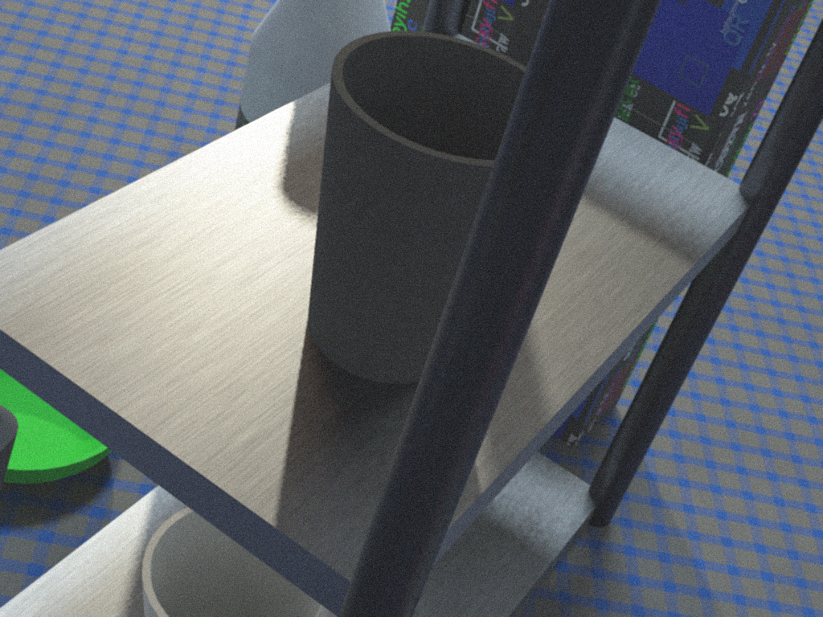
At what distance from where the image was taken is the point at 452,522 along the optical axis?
0.366 m

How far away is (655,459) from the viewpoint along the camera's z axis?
29.28 inches

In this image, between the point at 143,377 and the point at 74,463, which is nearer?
the point at 143,377

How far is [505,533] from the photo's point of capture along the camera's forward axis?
64.7 cm

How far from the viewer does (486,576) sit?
24.50 inches

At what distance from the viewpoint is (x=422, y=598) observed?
0.602 meters

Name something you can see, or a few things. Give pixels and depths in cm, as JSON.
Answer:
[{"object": "cup", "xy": [401, 192], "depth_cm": 34.8}]

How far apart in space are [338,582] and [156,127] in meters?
0.597

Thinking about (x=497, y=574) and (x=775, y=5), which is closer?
(x=775, y=5)

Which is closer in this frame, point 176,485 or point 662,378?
point 176,485

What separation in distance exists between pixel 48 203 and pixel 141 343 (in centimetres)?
42.9

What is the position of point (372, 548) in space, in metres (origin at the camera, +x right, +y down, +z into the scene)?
(-0.010, 0.061, 0.316)

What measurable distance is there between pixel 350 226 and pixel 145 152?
0.521 metres

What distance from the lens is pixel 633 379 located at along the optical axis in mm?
796

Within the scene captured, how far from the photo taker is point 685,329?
0.600 meters

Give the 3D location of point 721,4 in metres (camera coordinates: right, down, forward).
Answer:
(0.142, -0.139, 0.569)

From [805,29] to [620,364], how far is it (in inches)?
29.43

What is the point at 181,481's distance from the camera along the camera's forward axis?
364 mm
